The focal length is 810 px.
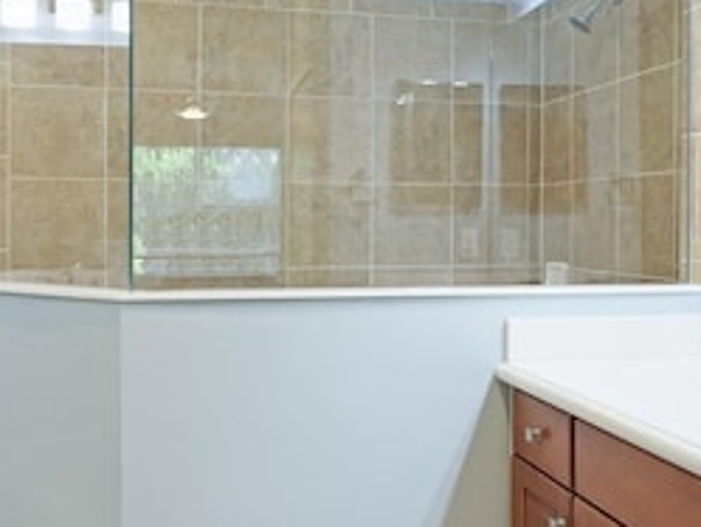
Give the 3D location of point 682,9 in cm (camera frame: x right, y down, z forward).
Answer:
(87, -66, 207)

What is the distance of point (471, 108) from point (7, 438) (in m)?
1.78

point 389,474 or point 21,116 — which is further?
point 21,116

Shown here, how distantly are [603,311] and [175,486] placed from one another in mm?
1046

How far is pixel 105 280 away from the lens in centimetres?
189

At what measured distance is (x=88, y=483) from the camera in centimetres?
176

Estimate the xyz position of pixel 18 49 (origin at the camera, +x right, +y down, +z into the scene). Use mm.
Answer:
(-1000, -650, 2450)

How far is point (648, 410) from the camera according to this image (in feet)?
4.64

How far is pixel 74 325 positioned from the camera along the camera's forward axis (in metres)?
1.77

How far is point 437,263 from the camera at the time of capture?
260 centimetres

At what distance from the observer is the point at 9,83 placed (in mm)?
2451

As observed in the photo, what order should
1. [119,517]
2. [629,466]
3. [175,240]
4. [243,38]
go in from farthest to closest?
[243,38] → [175,240] → [119,517] → [629,466]

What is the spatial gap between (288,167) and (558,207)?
2.99ft

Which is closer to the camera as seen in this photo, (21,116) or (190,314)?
(190,314)

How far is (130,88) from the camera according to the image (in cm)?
213

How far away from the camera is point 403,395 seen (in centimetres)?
182

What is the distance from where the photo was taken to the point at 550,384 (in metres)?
1.63

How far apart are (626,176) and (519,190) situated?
1.57 ft

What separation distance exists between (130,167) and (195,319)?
623 millimetres

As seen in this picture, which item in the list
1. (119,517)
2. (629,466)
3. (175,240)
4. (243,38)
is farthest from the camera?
(243,38)

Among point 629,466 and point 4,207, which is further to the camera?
point 4,207

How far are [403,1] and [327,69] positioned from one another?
1.12 feet

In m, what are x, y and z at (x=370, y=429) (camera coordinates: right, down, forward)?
(0.05, 0.36, 1.81)
